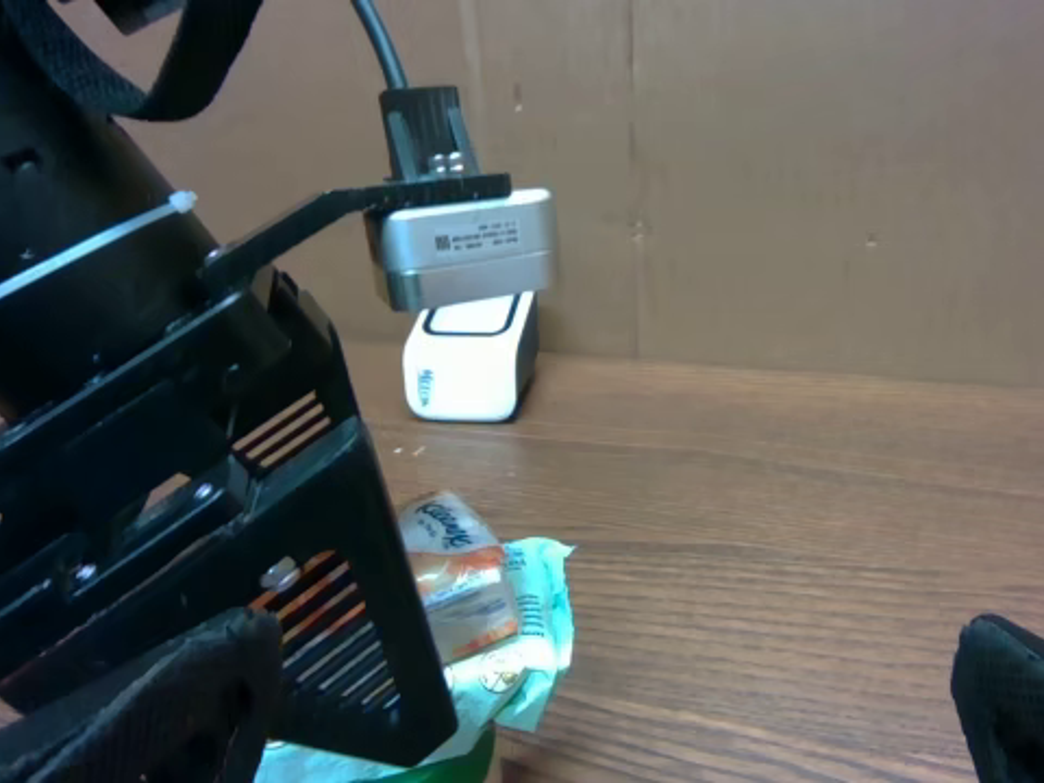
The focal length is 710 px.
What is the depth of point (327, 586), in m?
0.13
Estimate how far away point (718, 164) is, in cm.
56.8
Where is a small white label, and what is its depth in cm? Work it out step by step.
Location: (483, 235)
Edges: (437, 241), (518, 230)
Apparent span = sqrt((518 - 437)^2 + (241 - 230)^2) = 82 px
True span: about 1.8 cm
Depth = focal length * true span / apparent span = 710 * 1.8 / 82 = 15.6 cm
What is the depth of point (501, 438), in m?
0.53
